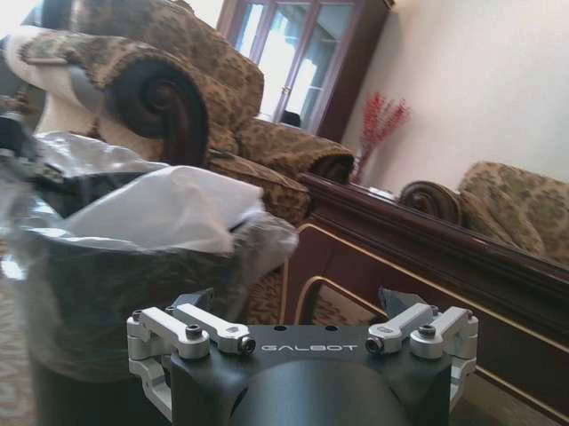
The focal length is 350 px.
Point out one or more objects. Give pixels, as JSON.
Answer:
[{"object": "flat white napkin", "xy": [168, 214]}]

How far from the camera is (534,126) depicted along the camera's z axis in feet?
7.294

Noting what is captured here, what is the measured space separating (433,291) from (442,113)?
2.370m

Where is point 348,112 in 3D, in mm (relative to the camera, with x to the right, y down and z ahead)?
(598, -899, 2982)

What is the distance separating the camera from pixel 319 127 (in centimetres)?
277.1

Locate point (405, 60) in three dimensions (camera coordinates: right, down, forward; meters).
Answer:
(1.018, -1.258, 2.772)

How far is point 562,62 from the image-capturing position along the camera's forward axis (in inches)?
85.33

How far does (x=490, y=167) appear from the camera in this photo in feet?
6.975

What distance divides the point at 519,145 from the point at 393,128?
85.3cm

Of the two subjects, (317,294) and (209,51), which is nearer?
(317,294)

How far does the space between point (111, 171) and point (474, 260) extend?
53.6cm

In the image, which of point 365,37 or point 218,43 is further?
point 365,37

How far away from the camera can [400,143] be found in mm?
2745

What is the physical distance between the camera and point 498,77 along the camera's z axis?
93.34 inches

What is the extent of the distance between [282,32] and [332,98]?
90.3 centimetres

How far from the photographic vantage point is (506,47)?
2.357 meters

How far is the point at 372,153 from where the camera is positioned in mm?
2806

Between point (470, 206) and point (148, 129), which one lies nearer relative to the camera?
point (148, 129)
